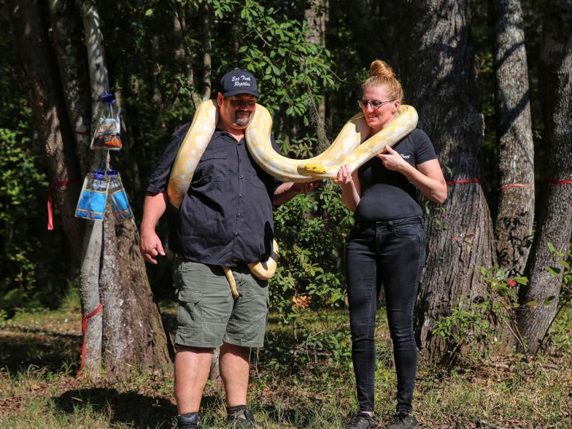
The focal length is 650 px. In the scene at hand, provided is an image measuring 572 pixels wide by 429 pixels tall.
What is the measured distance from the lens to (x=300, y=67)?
19.3 ft

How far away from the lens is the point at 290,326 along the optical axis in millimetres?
8805

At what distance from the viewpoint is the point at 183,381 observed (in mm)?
4007

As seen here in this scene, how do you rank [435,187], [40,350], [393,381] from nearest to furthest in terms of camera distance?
[435,187], [393,381], [40,350]

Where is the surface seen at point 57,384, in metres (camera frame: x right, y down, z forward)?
(-2.10, 1.56, 5.95)

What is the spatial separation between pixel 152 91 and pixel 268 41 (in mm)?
9831

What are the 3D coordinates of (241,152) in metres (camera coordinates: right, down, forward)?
(-0.29, -0.40, 4.24)

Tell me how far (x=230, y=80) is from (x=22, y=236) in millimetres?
16154

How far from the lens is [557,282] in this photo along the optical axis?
6194 millimetres

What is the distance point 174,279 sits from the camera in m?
4.17

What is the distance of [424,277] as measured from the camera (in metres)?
6.12

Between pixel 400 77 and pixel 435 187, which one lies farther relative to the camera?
pixel 400 77

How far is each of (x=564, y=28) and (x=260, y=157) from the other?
3.14 m

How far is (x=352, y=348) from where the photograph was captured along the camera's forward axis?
4.19 meters

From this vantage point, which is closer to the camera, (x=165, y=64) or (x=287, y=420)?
(x=287, y=420)

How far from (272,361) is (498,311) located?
2082mm

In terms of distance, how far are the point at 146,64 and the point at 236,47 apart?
4.06 ft

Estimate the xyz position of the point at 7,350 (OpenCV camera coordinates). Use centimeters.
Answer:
(-376, 184, 875)

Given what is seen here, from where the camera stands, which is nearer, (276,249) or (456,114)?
(276,249)

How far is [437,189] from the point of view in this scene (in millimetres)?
4023

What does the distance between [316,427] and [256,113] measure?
2150 millimetres

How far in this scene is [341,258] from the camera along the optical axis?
7.10 metres

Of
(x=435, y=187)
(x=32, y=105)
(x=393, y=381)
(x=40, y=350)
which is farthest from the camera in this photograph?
(x=40, y=350)
